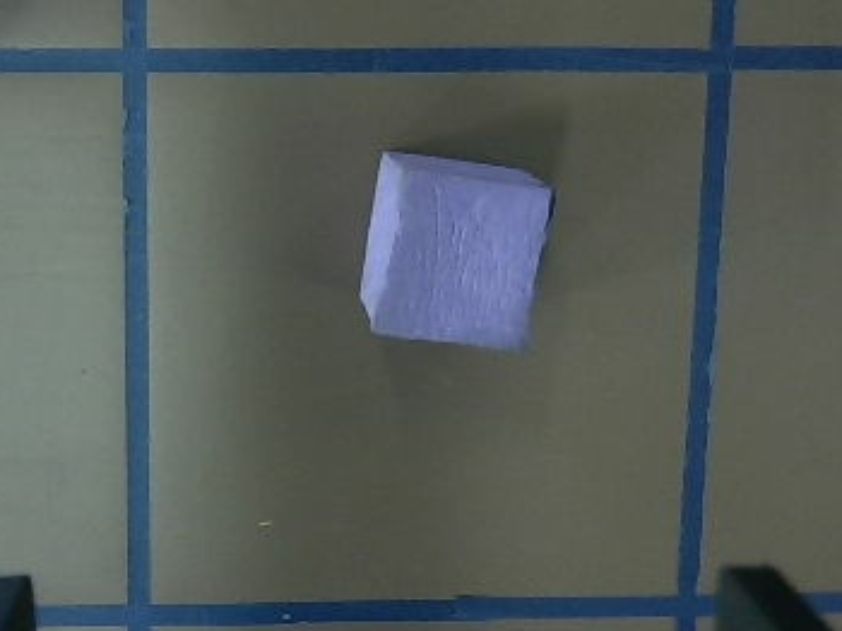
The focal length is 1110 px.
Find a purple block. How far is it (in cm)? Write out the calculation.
Position in the image: (458, 227)
Edge pixels: (368, 238), (536, 266)
Apparent size = √((536 - 368)² + (266 - 238)²) = 170 px
Actual size ≈ 6.6 cm
Depth = focal length · actual size / apparent size = 1110 · 6.6 / 170 = 43.1 cm
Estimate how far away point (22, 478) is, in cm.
47.6
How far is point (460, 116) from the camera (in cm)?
46.0
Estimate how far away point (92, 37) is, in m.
0.452
